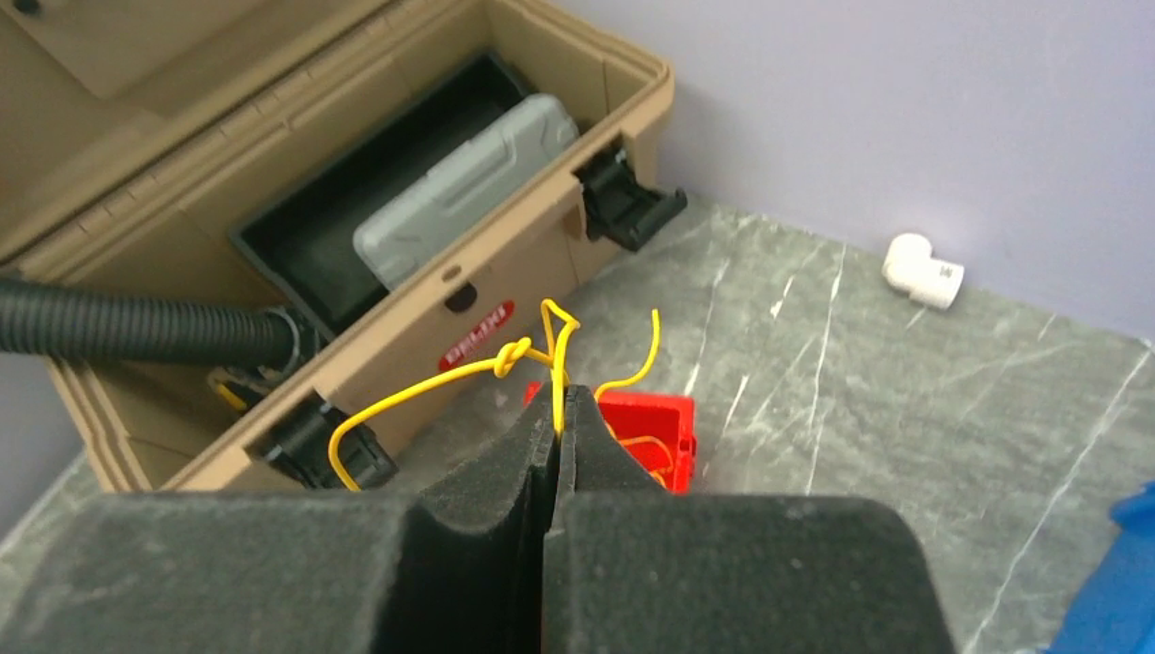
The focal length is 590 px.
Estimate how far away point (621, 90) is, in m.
0.466
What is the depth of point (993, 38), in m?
0.356
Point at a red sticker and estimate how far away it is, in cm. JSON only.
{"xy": [491, 323], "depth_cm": 46.9}
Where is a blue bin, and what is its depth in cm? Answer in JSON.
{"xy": [1109, 623], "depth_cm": 33.1}
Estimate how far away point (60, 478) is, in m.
0.542
